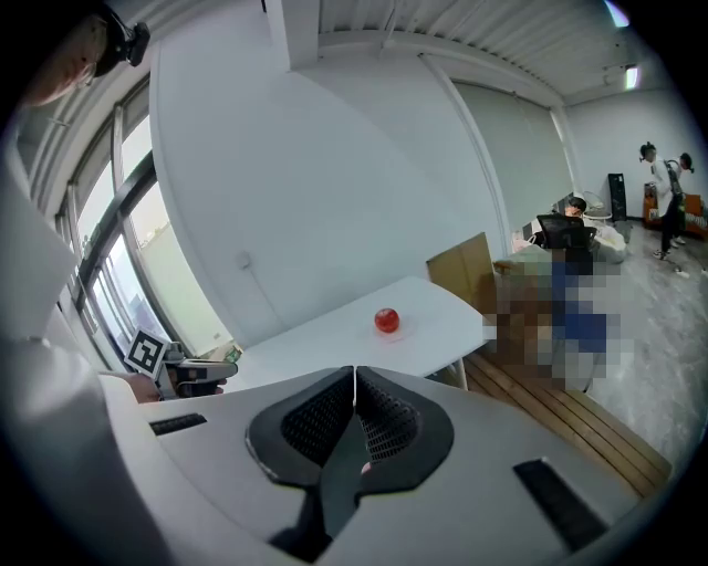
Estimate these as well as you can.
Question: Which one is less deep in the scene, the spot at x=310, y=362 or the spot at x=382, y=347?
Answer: The spot at x=382, y=347

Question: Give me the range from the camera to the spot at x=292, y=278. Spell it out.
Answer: Thirty-seven inches

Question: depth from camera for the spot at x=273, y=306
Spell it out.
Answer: Thirty-eight inches

